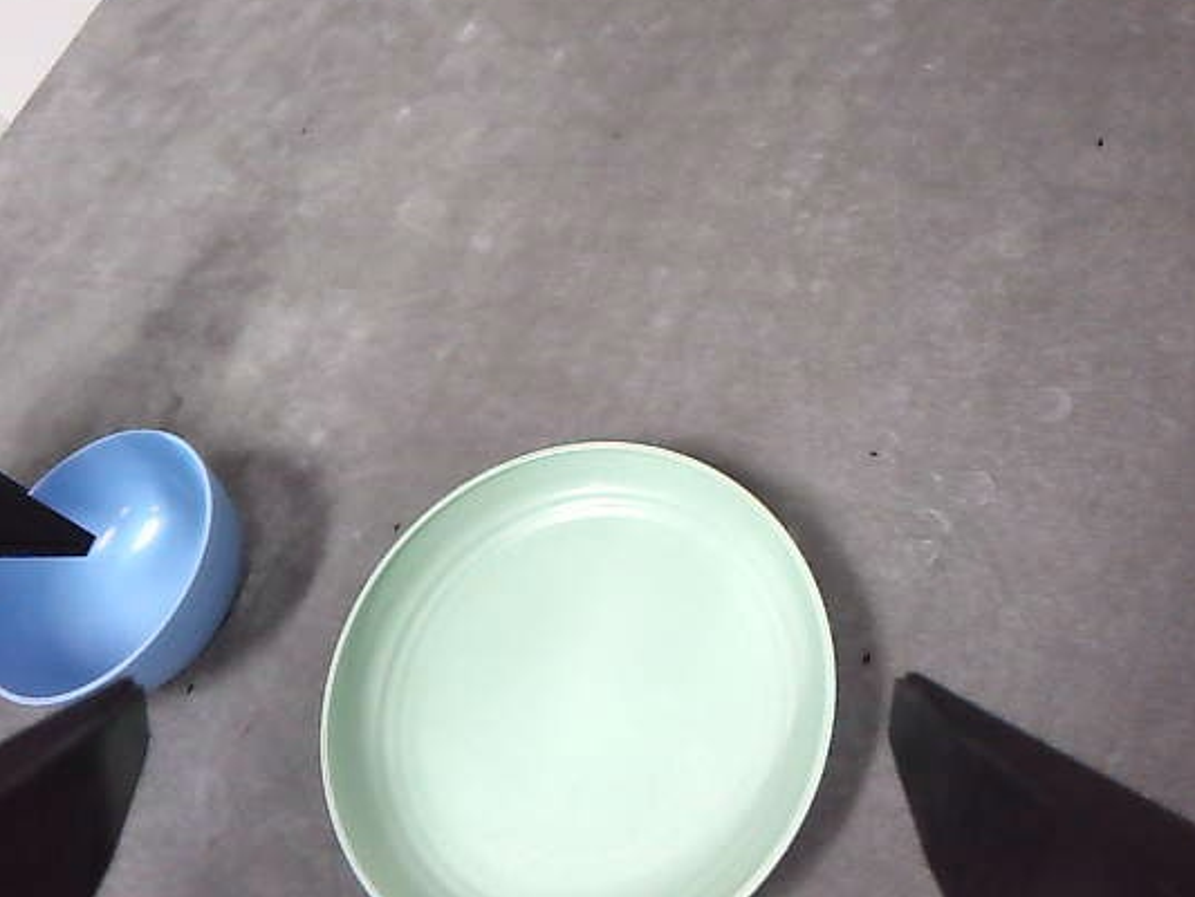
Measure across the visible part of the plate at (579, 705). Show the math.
Real size: about 19.1 cm
Opposite edges: (321, 713), (835, 713)
Size in the image = 835 - 321 = 514 px
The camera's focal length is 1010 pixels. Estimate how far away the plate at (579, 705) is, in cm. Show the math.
Distance = focal length * real size / size in the image = 1010 * 19.1 / 514 = 37.5 cm
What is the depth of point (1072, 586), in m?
0.34
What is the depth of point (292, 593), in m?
0.47
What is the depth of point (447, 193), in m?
0.57
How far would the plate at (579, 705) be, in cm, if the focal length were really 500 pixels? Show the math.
Distance = focal length * real size / size in the image = 500 * 19.1 / 514 = 18.6 cm
